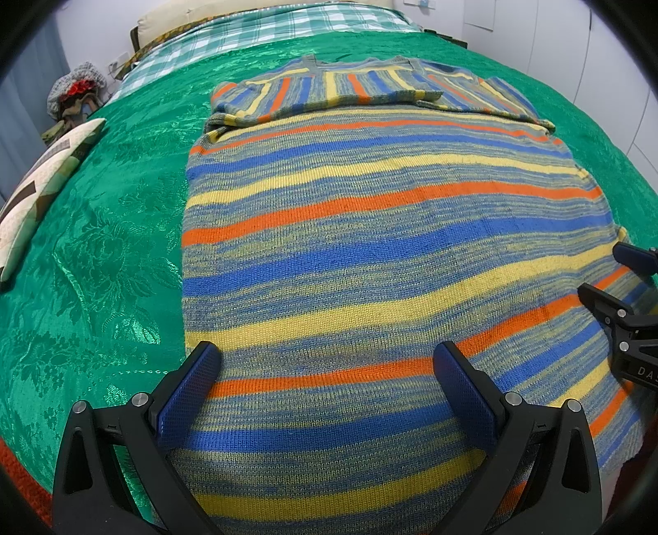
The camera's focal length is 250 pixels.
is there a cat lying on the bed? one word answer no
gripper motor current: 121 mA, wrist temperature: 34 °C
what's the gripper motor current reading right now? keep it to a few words 121 mA
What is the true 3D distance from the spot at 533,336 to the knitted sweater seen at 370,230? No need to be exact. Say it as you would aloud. Nine centimetres.
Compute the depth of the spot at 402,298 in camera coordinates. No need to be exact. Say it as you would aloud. Nine centimetres.
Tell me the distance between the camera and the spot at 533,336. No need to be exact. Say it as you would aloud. Eight centimetres.
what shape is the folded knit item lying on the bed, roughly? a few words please roughly rectangular
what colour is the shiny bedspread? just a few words bright green
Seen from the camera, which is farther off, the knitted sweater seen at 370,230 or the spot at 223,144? The spot at 223,144.
